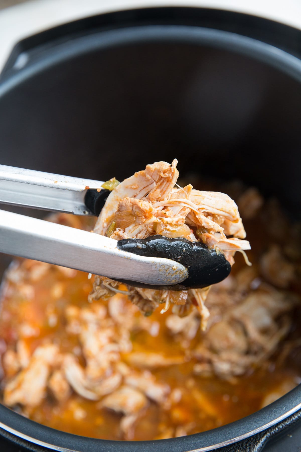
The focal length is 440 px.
Tell me the distance from the camera to the piece of shredded chicken in tongs. I need it in mm. Answer in JSON.

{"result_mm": 258}

Give me the depth of the black silicone tong tip at (183, 254). I need it in mm. Answer in JSON.

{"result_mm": 252}

Would a ruler show the piece of shredded chicken in tongs as wider than 200 millimeters? Answer in JSON.

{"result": false}

